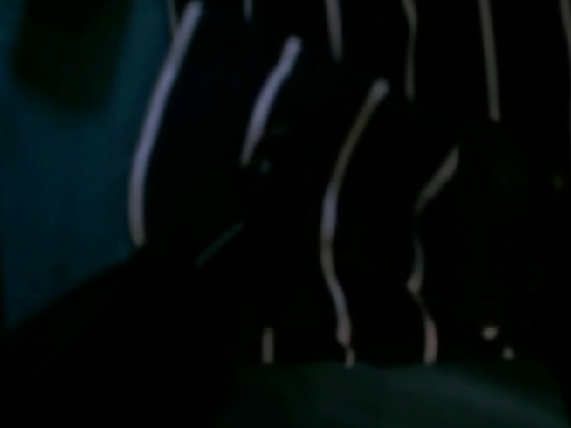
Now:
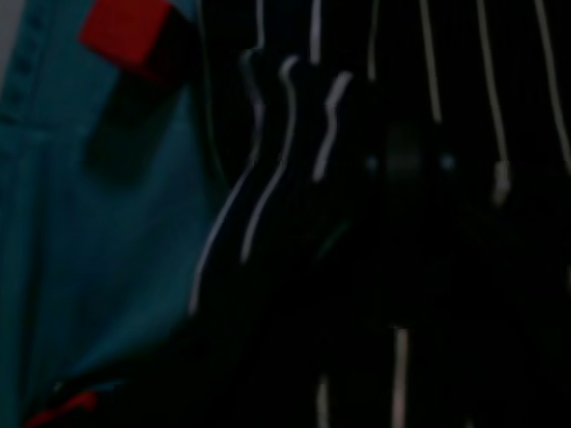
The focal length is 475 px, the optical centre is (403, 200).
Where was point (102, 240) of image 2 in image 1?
[68, 186]
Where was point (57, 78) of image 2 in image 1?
out of view
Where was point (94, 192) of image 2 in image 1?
[43, 122]
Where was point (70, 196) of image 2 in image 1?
[10, 130]
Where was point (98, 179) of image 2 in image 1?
[44, 103]
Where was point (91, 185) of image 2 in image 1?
[36, 112]
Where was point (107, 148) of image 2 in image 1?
[48, 58]
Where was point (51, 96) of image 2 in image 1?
out of view
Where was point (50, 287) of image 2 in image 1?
[11, 252]
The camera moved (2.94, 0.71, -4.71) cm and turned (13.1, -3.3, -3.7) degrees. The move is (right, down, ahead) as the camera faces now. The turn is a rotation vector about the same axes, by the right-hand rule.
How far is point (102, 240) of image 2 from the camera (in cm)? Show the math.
Same point in image 1: (68, 186)
Lens distortion: small
Without the rotation = (68, 186) rotated by (-13.1, 3.3, 3.7) degrees = (101, 274)
Shift in y = 274 - 240 = 34 px
Pixels from centre = 274 - 200 = 74 px
Depth = (focal length × move down - pixels from centre × move ahead) / shift = (475 × 0.71 - 74 × (-4.71)) / 34 = (337.25 - (-348.54)) / 34 = 685.79 / 34 = 20.2 cm
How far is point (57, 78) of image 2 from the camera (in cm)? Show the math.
Same point in image 1: out of view, so can't triangulate
Estimated depth ≈ 21.7 cm
